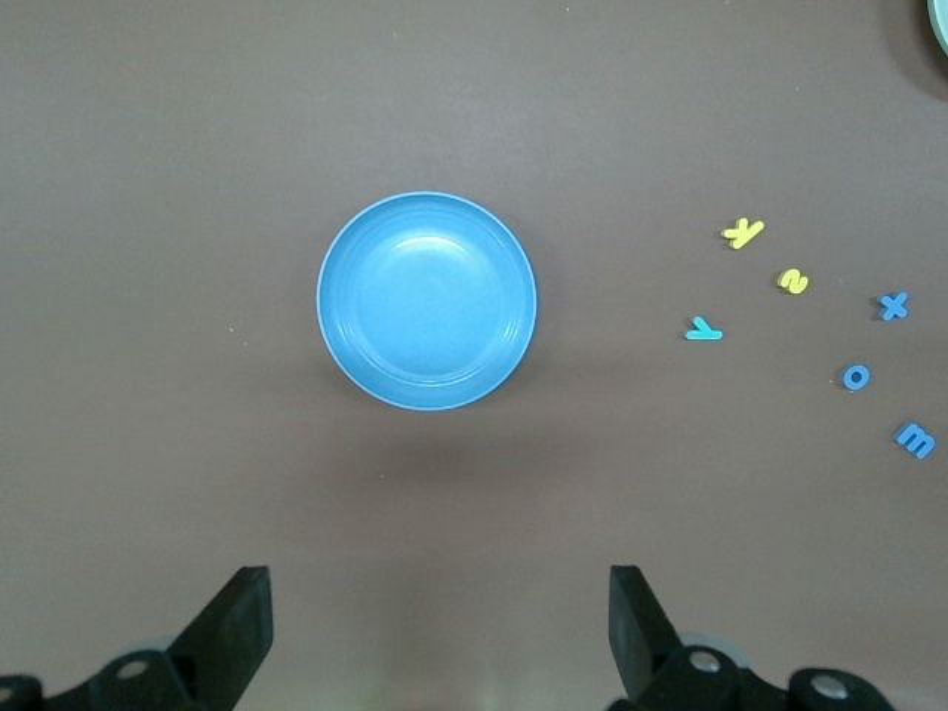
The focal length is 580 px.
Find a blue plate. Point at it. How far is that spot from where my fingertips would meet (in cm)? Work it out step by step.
Where the fingertips would meet: pixel (442, 579), depth ≈ 16.4 cm
Blue plate: pixel (425, 289), depth ≈ 53.0 cm
Ahead = object depth − fingertip depth = 53.0 − 16.4 = 36.6 cm
Right of the fingertips ≈ -3.8 cm
Down from the fingertips ≈ -12.9 cm
Straight-line distance = √(ahead² + right² + down²) = √(36.6² + (-3.8)² + (-12.9)²) = 39.0 cm
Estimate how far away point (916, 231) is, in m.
0.534
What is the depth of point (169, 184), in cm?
51.1
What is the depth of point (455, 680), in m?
0.630
